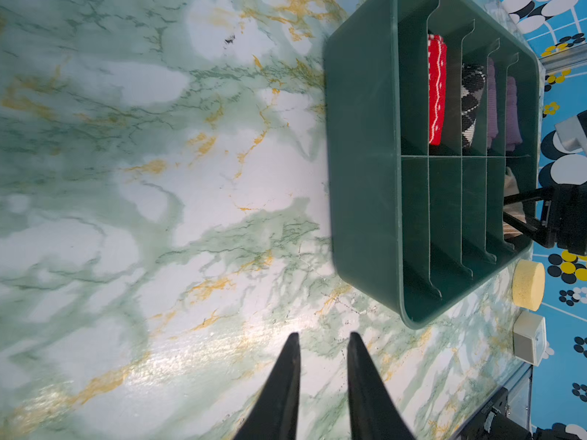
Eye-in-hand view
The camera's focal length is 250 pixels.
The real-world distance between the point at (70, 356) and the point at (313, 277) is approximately 15.8 centimeters.
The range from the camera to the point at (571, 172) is 54.5 centimeters.
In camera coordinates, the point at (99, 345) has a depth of 15.8 centimeters.
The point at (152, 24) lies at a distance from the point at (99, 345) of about 17.6 centimeters.
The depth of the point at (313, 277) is 22.8 centimeters.
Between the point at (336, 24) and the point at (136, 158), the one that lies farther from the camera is the point at (336, 24).
